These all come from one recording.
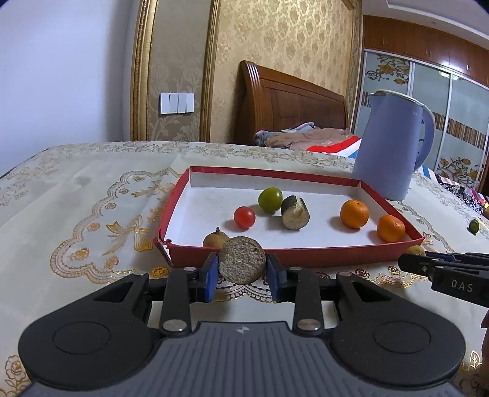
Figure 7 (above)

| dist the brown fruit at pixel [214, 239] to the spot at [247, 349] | 168 millimetres |
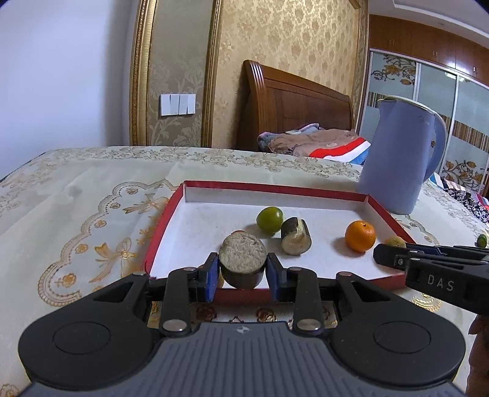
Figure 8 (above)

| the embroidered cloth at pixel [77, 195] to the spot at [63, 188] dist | 63 millimetres |
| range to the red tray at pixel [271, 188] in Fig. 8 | 350 millimetres |
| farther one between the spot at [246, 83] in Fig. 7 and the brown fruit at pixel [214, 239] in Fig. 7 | The spot at [246, 83] in Fig. 7 |
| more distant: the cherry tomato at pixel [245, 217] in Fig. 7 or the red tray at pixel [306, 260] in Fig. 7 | The cherry tomato |
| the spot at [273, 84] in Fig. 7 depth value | 1300 millimetres |
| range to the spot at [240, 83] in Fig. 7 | 1188 millimetres |
